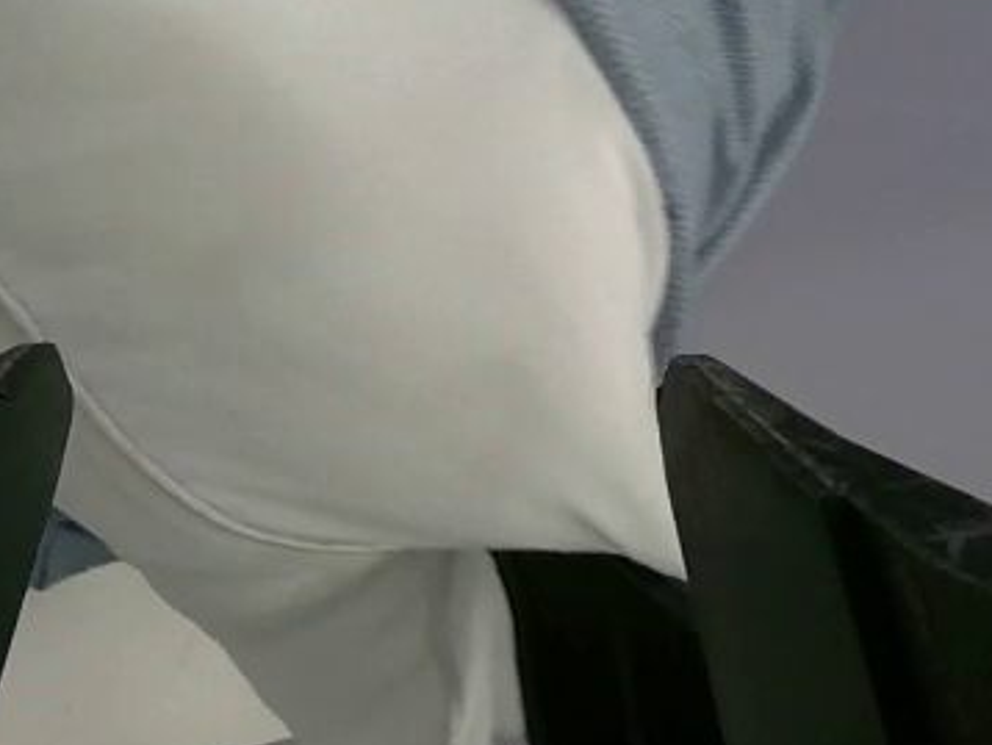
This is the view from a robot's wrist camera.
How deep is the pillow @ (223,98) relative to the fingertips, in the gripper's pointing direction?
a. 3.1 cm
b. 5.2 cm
b.
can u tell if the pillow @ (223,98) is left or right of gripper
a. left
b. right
a.
